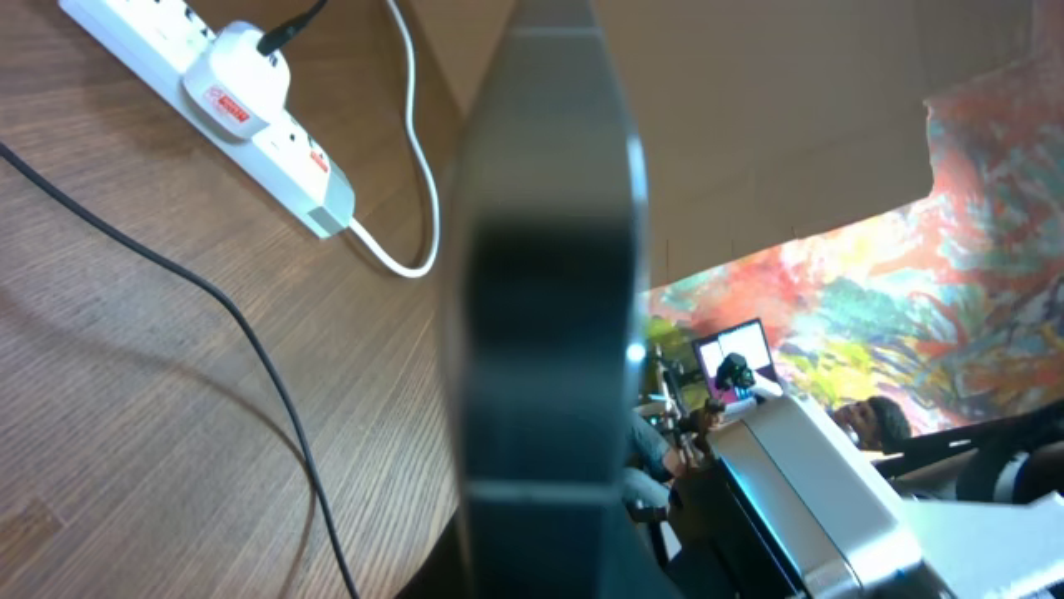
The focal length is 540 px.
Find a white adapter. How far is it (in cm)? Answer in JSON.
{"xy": [235, 80], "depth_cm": 30.7}
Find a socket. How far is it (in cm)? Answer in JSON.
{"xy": [153, 32], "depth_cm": 30.0}
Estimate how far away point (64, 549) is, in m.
0.21
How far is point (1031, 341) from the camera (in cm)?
223.2
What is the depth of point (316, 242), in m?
0.41
